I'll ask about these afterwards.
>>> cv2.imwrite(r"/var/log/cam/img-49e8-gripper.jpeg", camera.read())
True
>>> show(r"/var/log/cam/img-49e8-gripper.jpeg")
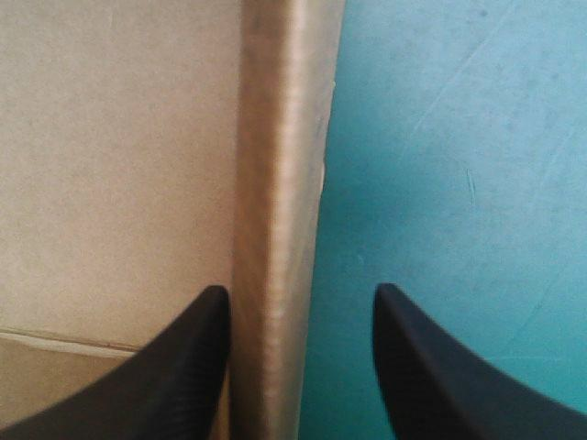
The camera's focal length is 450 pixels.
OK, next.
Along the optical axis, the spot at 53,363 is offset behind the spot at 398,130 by 38mm.
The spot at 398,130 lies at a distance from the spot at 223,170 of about 63mm.
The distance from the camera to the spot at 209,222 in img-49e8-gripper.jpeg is 170mm.
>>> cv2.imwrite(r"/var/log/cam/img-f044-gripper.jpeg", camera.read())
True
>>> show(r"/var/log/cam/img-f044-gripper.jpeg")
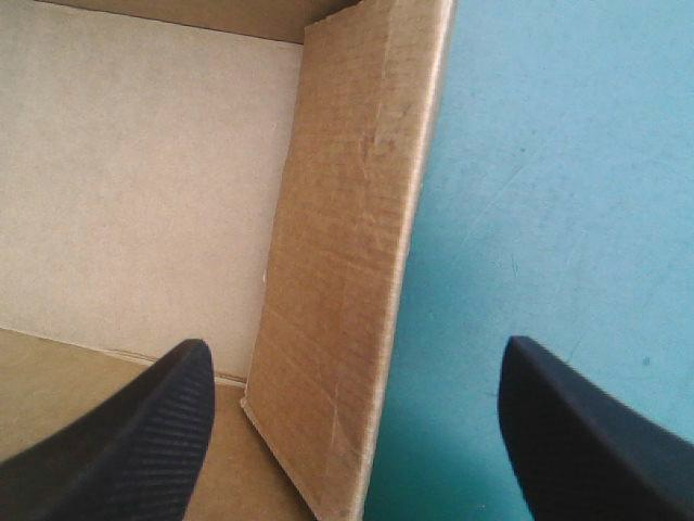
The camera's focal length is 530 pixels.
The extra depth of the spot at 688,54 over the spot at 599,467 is 168mm.
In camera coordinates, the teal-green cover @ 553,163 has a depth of 255mm.
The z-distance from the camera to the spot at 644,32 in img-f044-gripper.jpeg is 248mm.
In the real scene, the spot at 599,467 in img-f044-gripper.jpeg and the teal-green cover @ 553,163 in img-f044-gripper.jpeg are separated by 199mm, point to point.
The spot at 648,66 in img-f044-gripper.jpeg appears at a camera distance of 248mm.
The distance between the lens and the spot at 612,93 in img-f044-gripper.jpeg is 251mm.
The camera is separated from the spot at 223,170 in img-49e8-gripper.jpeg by 164mm.
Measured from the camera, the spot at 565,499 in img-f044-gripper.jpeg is 90mm away.
